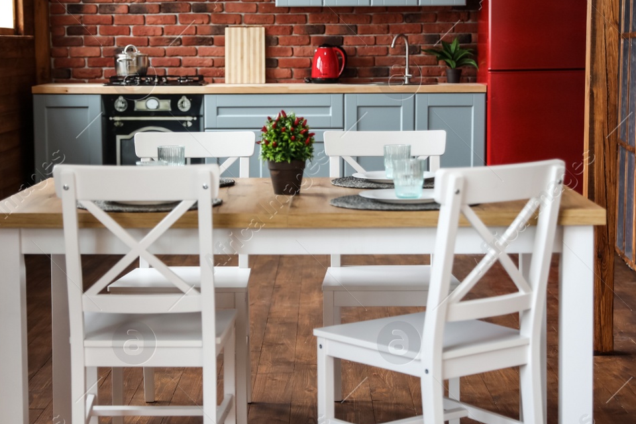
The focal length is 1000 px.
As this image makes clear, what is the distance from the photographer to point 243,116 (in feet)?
19.3

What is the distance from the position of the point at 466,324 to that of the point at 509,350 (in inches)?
6.8

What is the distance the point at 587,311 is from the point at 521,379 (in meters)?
0.22

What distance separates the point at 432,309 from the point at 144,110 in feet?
13.2

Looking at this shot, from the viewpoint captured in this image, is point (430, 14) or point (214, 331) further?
point (430, 14)

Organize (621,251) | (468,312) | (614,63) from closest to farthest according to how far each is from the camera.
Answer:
1. (468,312)
2. (614,63)
3. (621,251)

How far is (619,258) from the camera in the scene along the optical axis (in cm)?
531

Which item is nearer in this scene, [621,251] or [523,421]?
[523,421]

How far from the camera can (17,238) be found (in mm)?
2280

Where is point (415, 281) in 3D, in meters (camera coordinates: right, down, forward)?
(0.27, 0.20, 2.82)

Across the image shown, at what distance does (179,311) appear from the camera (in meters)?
2.20

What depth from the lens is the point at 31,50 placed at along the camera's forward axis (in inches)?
240

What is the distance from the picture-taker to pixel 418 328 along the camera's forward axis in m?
2.35

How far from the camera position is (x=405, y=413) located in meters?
3.05

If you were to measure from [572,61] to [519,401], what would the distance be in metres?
3.03

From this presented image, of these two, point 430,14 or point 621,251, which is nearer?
point 621,251

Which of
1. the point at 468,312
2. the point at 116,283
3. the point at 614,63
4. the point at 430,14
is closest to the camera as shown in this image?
the point at 468,312

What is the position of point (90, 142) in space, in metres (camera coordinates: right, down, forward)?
(-1.35, -0.41, 5.89)

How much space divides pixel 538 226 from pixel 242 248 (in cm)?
67

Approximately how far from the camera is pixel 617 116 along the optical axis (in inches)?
144

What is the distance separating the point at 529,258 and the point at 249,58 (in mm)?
3886

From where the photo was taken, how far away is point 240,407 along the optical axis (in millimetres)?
2813

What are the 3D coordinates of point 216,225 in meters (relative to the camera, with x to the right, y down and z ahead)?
(-0.23, 0.03, 2.28)
